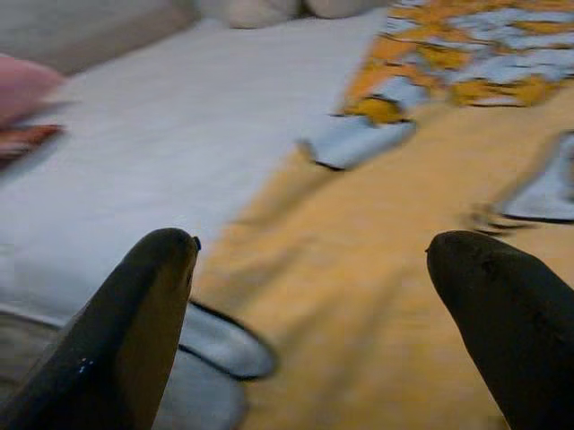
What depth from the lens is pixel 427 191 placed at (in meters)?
0.321

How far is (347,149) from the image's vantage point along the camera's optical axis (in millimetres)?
384

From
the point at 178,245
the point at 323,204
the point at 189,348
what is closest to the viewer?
the point at 178,245

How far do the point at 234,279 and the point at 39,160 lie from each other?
43.8 cm

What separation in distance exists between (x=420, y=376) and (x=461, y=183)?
177mm

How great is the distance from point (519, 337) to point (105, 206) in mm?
435

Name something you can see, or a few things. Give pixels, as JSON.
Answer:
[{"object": "yellow blanket", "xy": [404, 296]}]

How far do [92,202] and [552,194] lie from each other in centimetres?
46.7

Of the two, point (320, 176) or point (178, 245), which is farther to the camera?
point (320, 176)

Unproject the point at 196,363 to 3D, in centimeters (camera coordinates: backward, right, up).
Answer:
(-27.1, -6.6, -11.2)

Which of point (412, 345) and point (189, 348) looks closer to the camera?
point (412, 345)

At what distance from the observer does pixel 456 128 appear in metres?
0.405

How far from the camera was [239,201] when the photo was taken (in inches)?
15.09

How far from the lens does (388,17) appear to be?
0.969 metres

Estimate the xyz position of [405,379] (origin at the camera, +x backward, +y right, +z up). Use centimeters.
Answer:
(-22.7, 7.5, -10.5)

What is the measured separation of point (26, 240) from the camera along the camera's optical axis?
1.344ft

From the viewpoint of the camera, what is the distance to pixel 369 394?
233 mm

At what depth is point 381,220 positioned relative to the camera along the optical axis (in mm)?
300
